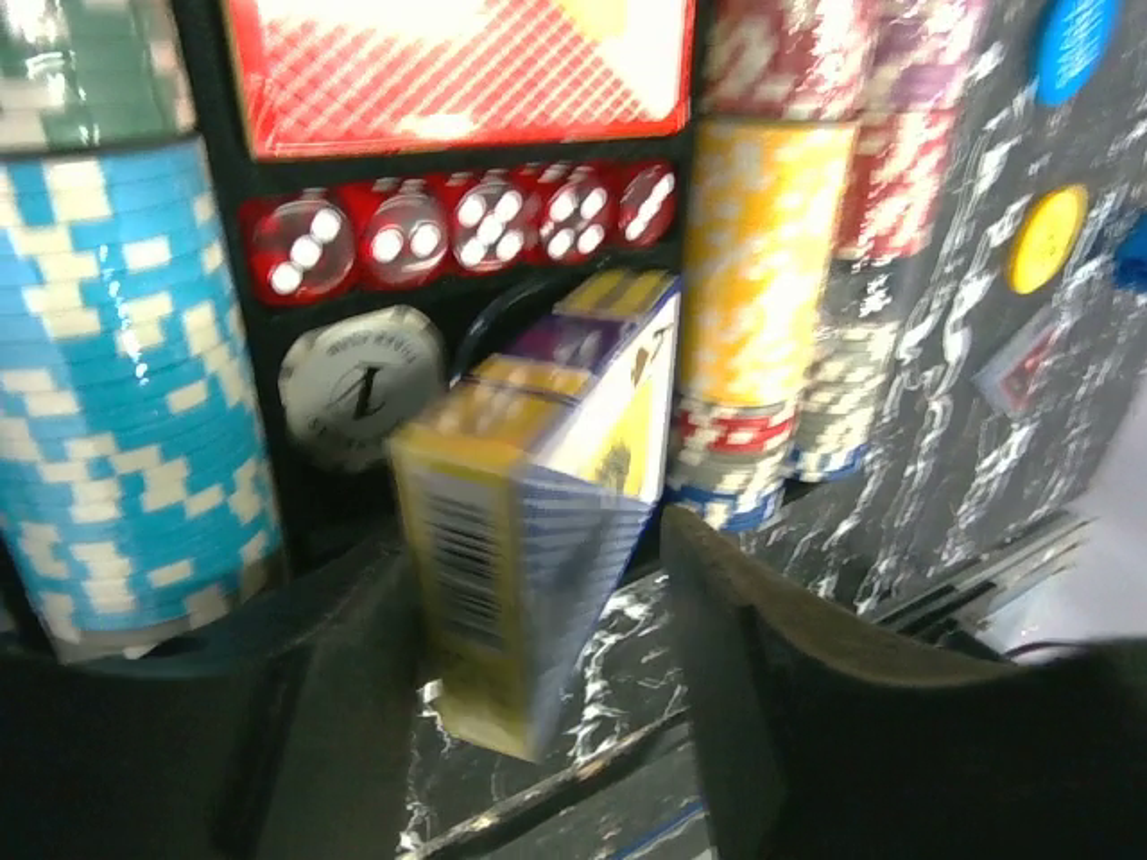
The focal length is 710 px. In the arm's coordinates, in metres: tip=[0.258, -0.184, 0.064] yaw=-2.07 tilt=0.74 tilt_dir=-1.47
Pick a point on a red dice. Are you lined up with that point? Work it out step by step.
Red dice: pixel (300, 237)
Spot straight below the gripper: (551, 521)
Gap right in the picture ~ -0.036 m
Gap up in the picture ~ 0.060 m
Picture right, in the arm's axes = (cos(yaw), sin(yaw)) = (cos(-2.07), sin(-2.07)) = (-0.479, -0.878)
Picture up, in the arm's axes = (-sin(yaw), cos(yaw)) = (0.878, -0.479)
Move = gap right * picture right + gap up * picture up = -0.036 * (-0.479, -0.878) + 0.060 * (0.878, -0.479) = (0.070, 0.003) m
New position = tip + move = (0.258, -0.184) + (0.070, 0.003) = (0.328, -0.181) m
Length of the move = sqrt(0.070**2 + 0.003**2) = 0.070 m
Lined up (within 0.02 m)? 0.070 >= 0.02, so no
